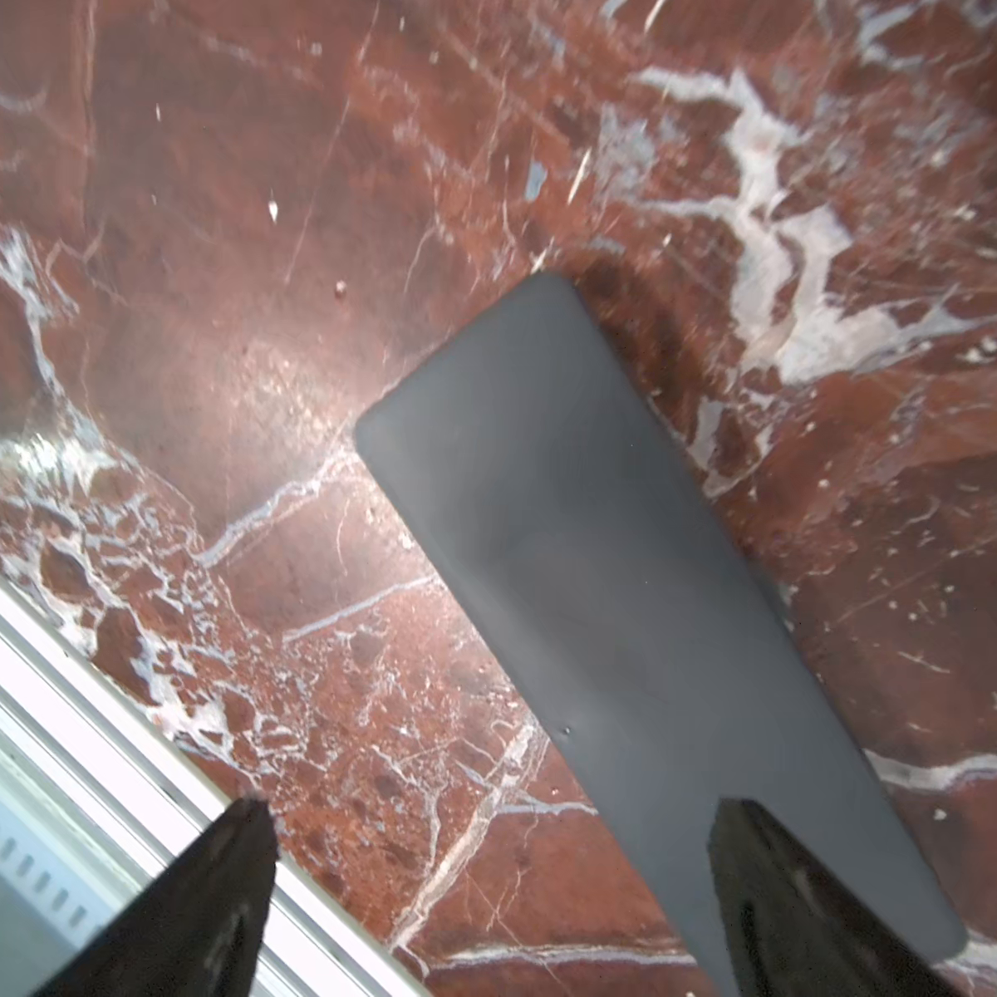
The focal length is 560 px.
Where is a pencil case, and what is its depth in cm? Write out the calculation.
Position in the image: (617, 562)
Edge pixels: (553, 739), (769, 598)
Span in pixels = √((769 − 553)² + (739 − 598)²) = 258 px
Actual span ≈ 6.7 cm
Distance = focal length × actual span ÷ span in pixels = 560 × 6.7 ÷ 258 = 14.5 cm
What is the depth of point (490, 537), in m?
0.145
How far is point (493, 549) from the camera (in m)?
0.146
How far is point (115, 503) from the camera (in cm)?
20.3
